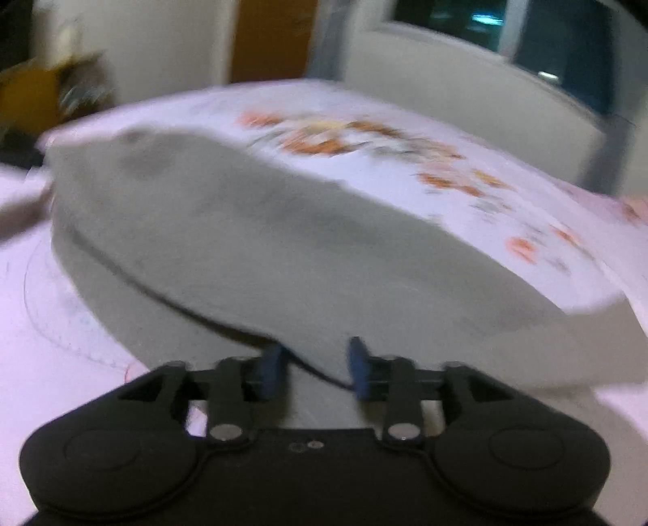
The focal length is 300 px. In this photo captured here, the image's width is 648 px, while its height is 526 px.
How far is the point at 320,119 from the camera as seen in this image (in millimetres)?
585

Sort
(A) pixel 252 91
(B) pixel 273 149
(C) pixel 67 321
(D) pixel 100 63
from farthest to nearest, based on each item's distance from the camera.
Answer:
(D) pixel 100 63 > (A) pixel 252 91 > (B) pixel 273 149 > (C) pixel 67 321

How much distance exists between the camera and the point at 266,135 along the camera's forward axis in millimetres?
467

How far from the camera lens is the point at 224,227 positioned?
8.24 inches

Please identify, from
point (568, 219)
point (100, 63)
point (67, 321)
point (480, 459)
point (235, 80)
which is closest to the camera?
point (480, 459)

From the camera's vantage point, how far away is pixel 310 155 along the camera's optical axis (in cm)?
42.2

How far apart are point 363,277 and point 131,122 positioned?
1.858ft

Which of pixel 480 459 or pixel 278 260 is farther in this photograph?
pixel 278 260

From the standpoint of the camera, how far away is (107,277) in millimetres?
170

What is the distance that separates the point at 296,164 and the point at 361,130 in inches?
10.13

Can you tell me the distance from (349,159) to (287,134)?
0.423 feet

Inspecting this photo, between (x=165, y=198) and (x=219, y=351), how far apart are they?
146 mm

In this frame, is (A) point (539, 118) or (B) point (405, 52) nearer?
(A) point (539, 118)

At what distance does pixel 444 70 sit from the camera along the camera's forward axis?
4.611ft

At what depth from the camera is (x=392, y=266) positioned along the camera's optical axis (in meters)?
0.21

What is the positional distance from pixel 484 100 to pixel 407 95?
502 millimetres

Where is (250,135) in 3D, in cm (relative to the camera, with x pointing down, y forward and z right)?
(-23.7, 45.8, -11.1)

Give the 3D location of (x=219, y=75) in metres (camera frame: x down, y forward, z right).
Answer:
(-1.745, 2.089, -0.837)

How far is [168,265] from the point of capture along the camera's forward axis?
181mm

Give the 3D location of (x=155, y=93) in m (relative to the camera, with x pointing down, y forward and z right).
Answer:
(-1.440, 1.798, -1.263)

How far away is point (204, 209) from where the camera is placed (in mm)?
218

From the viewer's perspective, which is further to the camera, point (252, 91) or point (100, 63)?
point (100, 63)

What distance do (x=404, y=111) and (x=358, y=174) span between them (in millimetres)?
707
